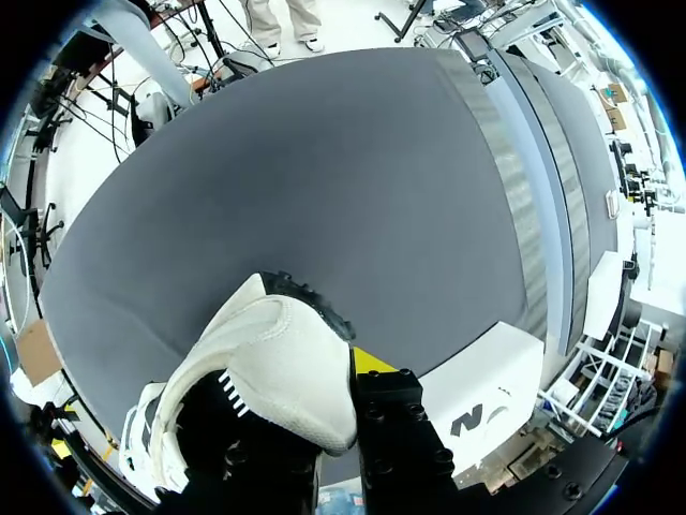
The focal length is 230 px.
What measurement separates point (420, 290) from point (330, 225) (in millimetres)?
192

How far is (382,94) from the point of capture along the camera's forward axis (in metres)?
0.33

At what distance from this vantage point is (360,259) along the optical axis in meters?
0.36

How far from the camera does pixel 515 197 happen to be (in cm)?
39.8

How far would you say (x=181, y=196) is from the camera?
30.2cm

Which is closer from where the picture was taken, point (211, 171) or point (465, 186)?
point (211, 171)

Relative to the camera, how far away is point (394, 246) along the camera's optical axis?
366mm

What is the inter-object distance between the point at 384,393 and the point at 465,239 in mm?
393

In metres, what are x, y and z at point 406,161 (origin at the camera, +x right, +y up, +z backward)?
(0.114, 0.176, -0.352)

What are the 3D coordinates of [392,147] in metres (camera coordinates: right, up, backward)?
(0.089, 0.199, -0.346)

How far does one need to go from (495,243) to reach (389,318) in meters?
0.28

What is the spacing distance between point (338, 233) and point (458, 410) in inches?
14.06

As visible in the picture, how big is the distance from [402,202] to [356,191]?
0.263 feet

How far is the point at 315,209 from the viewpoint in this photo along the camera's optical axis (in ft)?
1.12

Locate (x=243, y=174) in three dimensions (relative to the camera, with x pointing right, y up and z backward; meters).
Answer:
(-0.154, 0.141, -0.316)

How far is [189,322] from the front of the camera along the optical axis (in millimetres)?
328

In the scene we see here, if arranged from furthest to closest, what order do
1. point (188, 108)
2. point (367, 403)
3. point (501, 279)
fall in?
point (501, 279) → point (188, 108) → point (367, 403)

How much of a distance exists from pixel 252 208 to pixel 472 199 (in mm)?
401

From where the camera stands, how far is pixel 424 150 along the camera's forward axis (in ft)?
1.17

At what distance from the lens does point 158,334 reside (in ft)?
1.04

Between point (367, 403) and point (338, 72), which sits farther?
point (338, 72)

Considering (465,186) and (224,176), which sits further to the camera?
(465,186)

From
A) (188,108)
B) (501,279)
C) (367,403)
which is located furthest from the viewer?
(501,279)
